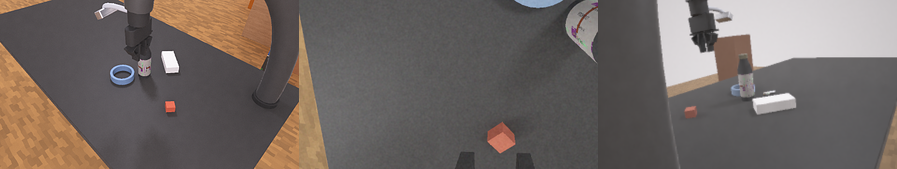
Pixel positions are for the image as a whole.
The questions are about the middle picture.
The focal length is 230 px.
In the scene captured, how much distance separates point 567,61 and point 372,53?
255mm

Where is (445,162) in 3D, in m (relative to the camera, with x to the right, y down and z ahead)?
(-0.002, 0.132, 0.393)

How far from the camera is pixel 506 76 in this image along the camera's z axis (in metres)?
0.30

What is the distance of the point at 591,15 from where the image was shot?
0.608 ft

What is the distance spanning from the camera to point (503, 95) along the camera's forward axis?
314mm

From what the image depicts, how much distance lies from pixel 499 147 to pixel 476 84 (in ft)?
0.34

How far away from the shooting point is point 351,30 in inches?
12.12

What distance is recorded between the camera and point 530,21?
259mm

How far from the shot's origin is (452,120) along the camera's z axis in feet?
1.14

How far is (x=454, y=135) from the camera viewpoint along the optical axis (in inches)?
14.24

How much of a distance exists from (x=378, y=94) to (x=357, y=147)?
0.11 m

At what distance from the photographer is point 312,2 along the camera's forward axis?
300 mm

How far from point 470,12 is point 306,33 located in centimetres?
20.4

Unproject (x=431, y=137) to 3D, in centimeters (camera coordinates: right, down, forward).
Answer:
(-2.5, 8.3, 37.1)
